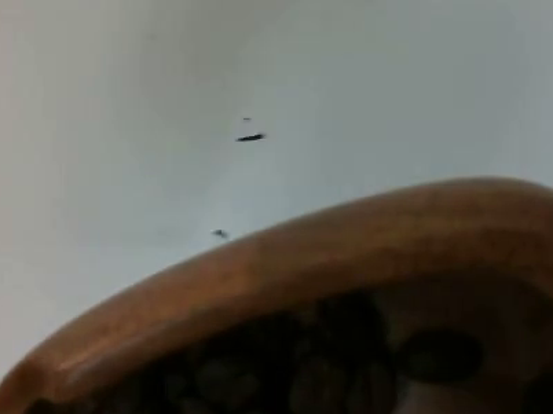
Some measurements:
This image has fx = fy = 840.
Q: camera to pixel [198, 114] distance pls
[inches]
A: About 13 inches
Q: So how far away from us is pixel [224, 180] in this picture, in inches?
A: About 14 inches
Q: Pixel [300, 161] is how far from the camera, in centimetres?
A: About 34 centimetres
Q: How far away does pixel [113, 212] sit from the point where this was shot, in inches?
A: About 13 inches
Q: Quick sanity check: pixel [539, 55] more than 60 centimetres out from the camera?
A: No
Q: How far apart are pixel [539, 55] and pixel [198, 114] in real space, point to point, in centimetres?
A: About 14 centimetres
